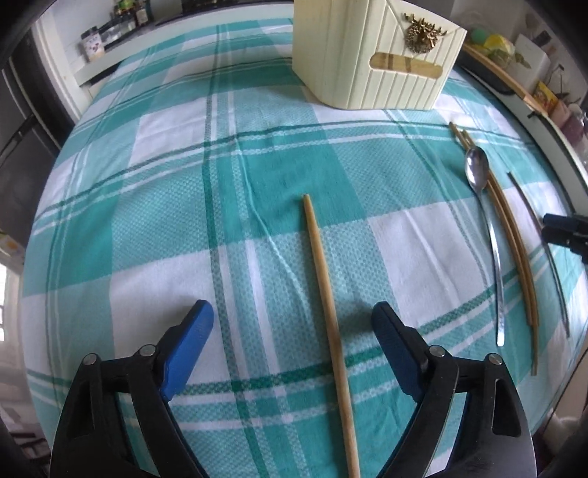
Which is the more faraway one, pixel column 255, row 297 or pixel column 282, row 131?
pixel column 282, row 131
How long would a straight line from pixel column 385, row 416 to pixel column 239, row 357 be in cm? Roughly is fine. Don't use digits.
nine centimetres
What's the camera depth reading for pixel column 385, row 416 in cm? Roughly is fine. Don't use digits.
nine centimetres
